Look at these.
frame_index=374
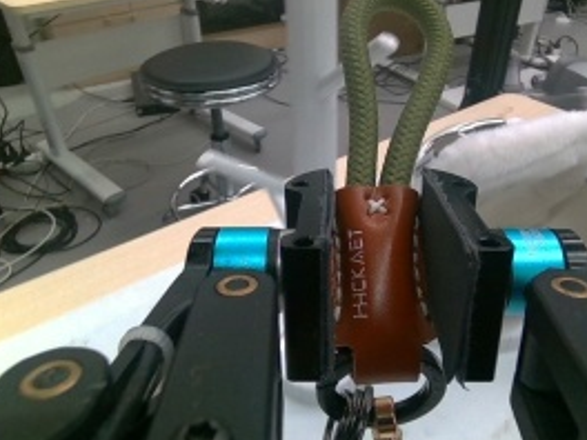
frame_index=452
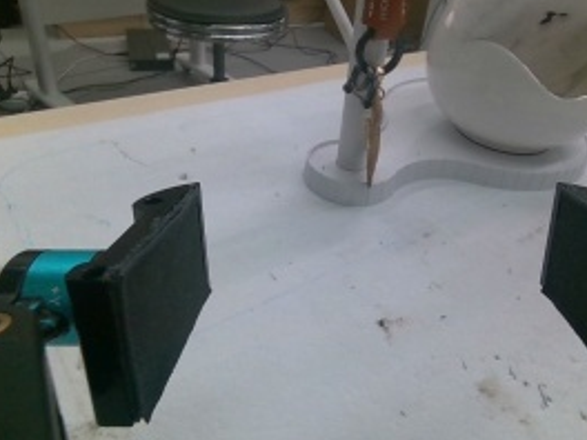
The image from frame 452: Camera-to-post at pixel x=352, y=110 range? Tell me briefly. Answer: Roughly 28.1 cm from the viewpoint.
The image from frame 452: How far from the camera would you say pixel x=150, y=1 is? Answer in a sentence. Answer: I'd say 107.4 cm.
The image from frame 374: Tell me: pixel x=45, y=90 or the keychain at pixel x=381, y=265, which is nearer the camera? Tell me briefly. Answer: The keychain at pixel x=381, y=265, it seems.
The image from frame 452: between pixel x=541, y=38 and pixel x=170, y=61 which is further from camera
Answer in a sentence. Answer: Pixel x=170, y=61, it's more distant.
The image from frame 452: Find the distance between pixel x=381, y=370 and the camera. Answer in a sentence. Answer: The depth is 20.0 cm.
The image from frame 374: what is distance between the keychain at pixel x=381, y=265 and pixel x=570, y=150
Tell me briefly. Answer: About 21.1 cm.
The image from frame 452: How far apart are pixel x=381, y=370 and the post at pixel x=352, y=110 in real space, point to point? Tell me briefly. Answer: approx 15.1 cm
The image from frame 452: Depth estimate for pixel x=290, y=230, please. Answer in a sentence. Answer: It's 27.1 cm away.
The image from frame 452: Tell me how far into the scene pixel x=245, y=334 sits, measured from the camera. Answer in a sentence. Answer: The camera is 21.1 cm from pixel x=245, y=334.
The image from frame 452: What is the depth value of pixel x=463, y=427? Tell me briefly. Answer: 18.1 cm.
